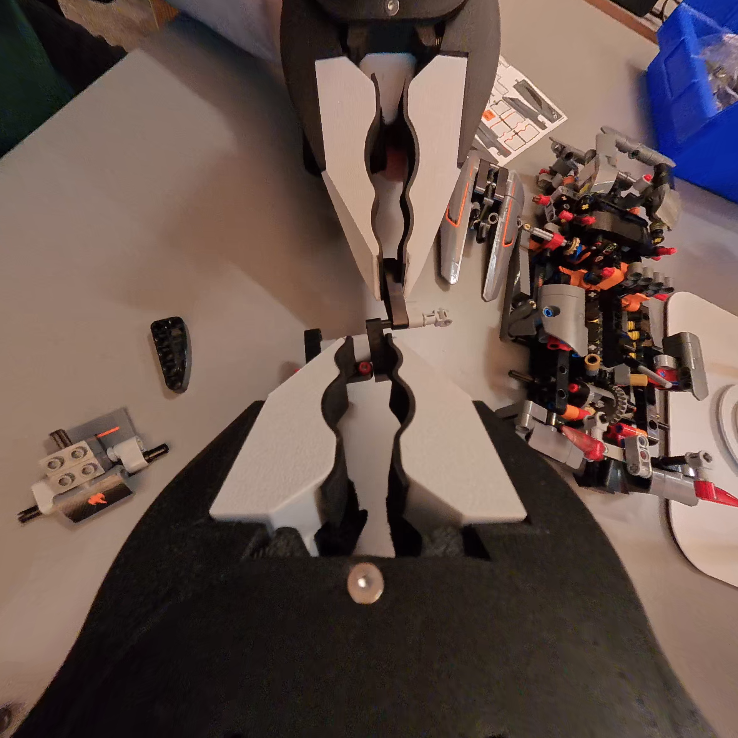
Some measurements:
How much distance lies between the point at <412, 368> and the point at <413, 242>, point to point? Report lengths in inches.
Close to 3.0 inches.

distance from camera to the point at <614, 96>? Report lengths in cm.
It's roughly 35.9 centimeters from the lens.

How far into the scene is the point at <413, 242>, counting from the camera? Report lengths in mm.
The camera is 152 millimeters from the point at <413, 242>.

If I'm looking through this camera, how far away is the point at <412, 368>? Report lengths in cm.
Somewhere near 10.9 centimeters.

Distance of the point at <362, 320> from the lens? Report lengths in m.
I'd say 0.199 meters.

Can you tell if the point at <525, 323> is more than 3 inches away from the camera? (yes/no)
yes

